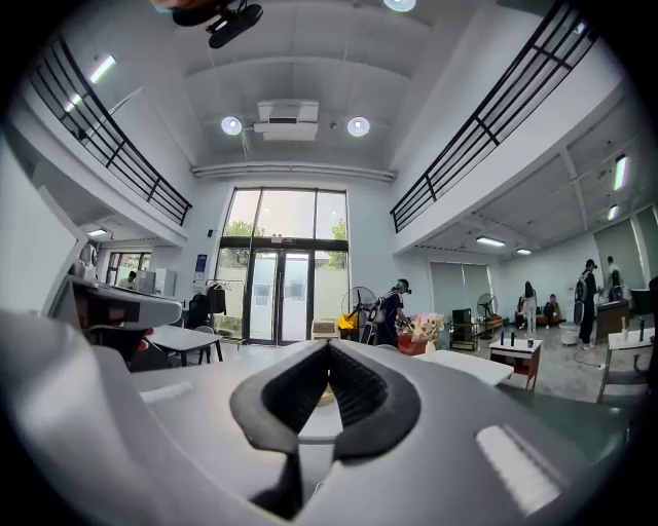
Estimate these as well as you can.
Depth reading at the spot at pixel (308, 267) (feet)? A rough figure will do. 13 ft
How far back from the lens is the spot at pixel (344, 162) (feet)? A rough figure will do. 14 ft
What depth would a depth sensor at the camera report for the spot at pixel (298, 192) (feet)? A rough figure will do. 14 ft
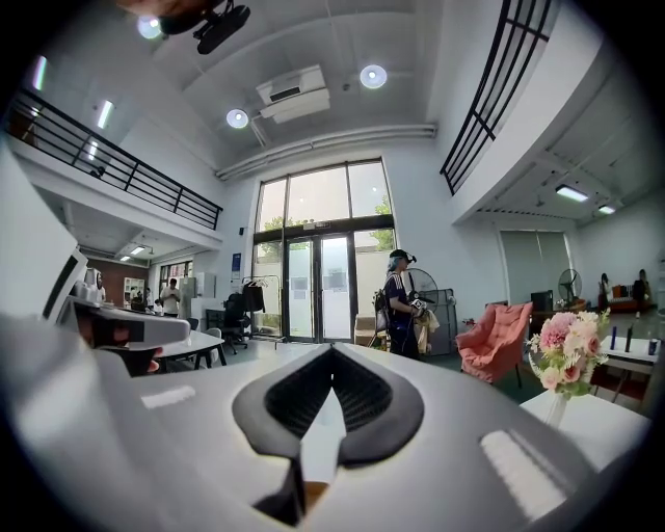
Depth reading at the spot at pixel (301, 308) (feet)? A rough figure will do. 11 ft
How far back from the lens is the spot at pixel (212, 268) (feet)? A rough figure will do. 12 ft
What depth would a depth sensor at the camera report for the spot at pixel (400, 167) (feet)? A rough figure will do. 10 ft
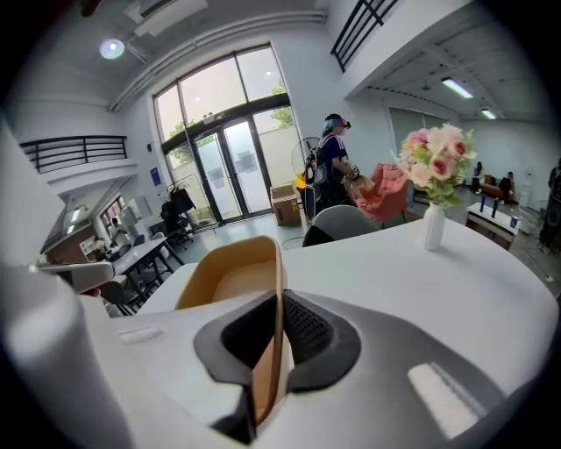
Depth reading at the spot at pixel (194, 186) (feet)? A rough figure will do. 10 ft
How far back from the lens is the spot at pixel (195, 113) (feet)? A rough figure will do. 8 ft
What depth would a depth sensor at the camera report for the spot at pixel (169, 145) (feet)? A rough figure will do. 8 ft
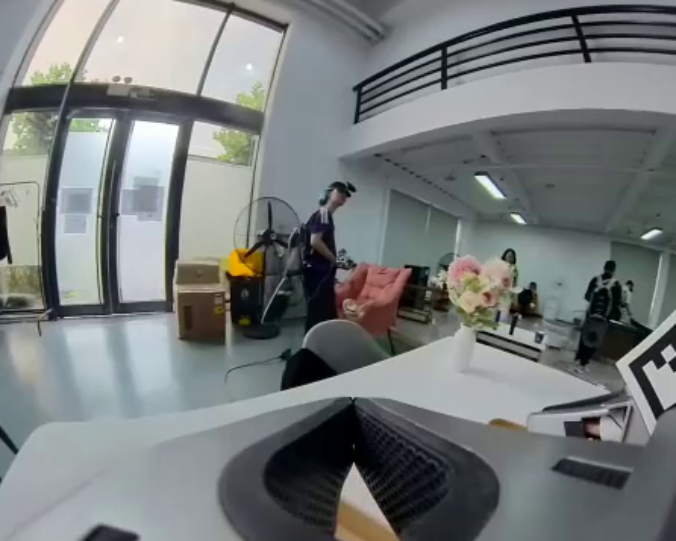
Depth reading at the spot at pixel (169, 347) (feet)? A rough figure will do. 6 ft
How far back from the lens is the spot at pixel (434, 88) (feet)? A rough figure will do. 7 ft
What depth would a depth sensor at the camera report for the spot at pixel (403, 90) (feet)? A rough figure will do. 9 ft
